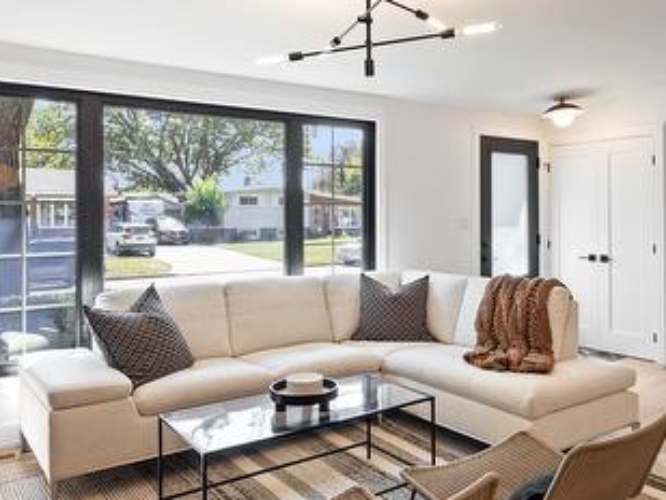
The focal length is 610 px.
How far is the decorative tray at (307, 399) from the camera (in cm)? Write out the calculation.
Edges: (268, 394), (337, 394)
Physical span ~ 30.4 cm
Span in the image = 337 - 268 = 69 px
Distance = focal length * physical span / span in the image = 610 * 30.4 / 69 = 268.8 cm
